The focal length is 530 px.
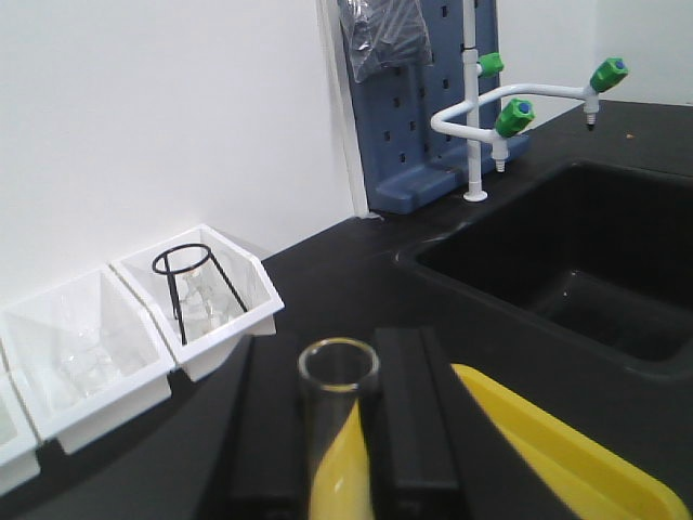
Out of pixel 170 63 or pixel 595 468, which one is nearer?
pixel 595 468

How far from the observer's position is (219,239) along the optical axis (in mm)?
817

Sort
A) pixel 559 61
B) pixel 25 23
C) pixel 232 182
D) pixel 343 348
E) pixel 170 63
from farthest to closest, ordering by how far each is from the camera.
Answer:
pixel 559 61
pixel 232 182
pixel 170 63
pixel 25 23
pixel 343 348

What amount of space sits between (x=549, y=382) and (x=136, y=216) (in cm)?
61.4

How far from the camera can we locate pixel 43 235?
74.3 centimetres

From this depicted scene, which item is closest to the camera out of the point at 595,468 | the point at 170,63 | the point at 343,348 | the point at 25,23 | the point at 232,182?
the point at 343,348

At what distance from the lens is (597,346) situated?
2.112 ft

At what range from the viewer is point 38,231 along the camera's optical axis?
73.8 cm

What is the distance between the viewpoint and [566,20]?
1.343m

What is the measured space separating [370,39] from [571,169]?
533mm

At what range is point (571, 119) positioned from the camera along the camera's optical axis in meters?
1.376

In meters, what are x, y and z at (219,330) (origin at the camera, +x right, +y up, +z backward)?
(-0.148, -0.119, -0.691)

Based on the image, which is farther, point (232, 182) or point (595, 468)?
point (232, 182)

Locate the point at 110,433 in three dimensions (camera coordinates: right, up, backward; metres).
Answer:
(-0.267, -0.234, -0.646)

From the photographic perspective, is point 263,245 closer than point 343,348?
No

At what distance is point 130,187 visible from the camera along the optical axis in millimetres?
798

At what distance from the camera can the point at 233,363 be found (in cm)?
10.4

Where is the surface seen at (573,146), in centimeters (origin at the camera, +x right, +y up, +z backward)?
(53.8, 20.6, -120.8)

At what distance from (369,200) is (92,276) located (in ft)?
1.729

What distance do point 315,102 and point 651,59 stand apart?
3.104 ft

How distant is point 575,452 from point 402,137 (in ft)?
2.300

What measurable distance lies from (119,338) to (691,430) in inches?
27.34

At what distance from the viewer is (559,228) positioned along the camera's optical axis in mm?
1155
